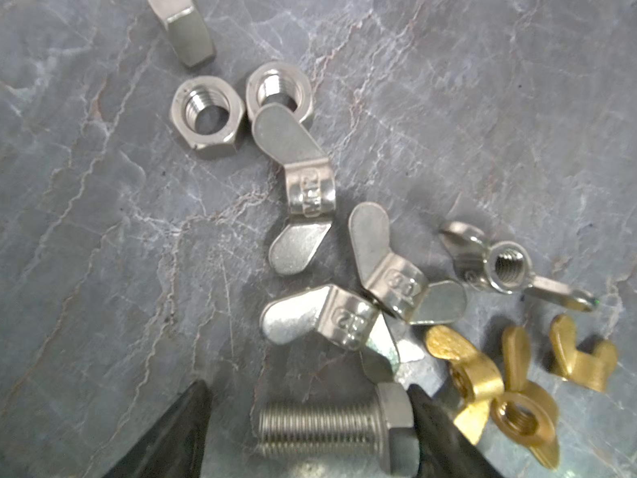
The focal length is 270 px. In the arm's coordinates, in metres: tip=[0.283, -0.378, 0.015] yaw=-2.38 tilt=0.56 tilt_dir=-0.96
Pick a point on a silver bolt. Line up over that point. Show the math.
Silver bolt: pixel (328, 425)
Where the gripper would land: (302, 393)
Gap right in the image ~ 0.006 m
Gap up in the image ~ -0.005 m
Image right, in the arm's axes = (cos(yaw), sin(yaw)) = (cos(-2.38), sin(-2.38)) = (-0.724, -0.690)
Image up, in the arm's axes = (-sin(yaw), cos(yaw)) = (0.690, -0.724)
Move = gap right * image right + gap up * image up = 0.006 * (-0.724, -0.690) + (-0.005) * (0.690, -0.724) = (-0.008, -0.001) m
New position = tip + move = (0.283, -0.378) + (-0.008, -0.001) = (0.275, -0.379) m
Length of the move = sqrt((-0.008)**2 + (-0.001)**2) = 0.008 m
Lined up to begin with (within 0.02 m)? 0.008 < 0.02, so yes
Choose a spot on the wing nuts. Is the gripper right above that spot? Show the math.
Wing nuts: pixel (345, 323)
Where the gripper would land: (302, 393)
Gap right in the image ~ 0.011 m
Gap up in the image ~ 0.025 m
Image right, in the arm's axes = (cos(yaw), sin(yaw)) = (cos(-2.38), sin(-2.38)) = (-0.724, -0.690)
Image up, in the arm's axes = (-sin(yaw), cos(yaw)) = (0.690, -0.724)
Move = gap right * image right + gap up * image up = 0.011 * (-0.724, -0.690) + 0.025 * (0.690, -0.724) = (0.009, -0.026) m
New position = tip + move = (0.283, -0.378) + (0.009, -0.026) = (0.292, -0.404) m
Length of the move = sqrt(0.009**2 + (-0.026)**2) = 0.028 m
Lined up (within 0.02 m)? 0.028 >= 0.02, so no
